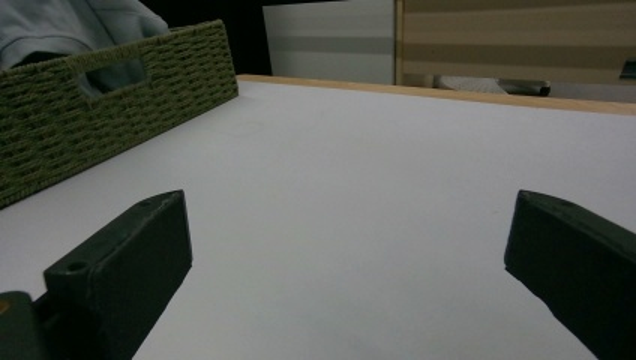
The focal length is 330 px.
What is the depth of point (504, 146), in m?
0.323
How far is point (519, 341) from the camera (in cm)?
16.4
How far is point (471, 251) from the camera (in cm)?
21.6
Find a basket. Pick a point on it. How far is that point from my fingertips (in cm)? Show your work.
Where the fingertips would meet: pixel (343, 198), depth: about 11.2 cm
Basket: pixel (66, 129), depth: about 35.9 cm
Forward = object depth - fingertip depth = 35.9 - 11.2 = 24.7 cm
Right of the fingertips: about -28.7 cm
Down from the fingertips: about -6.2 cm
Straight-line distance = sqrt(forward^2 + right^2 + down^2) = sqrt(24.7^2 + (-28.7)^2 + (-6.2)^2) = 38.4 cm
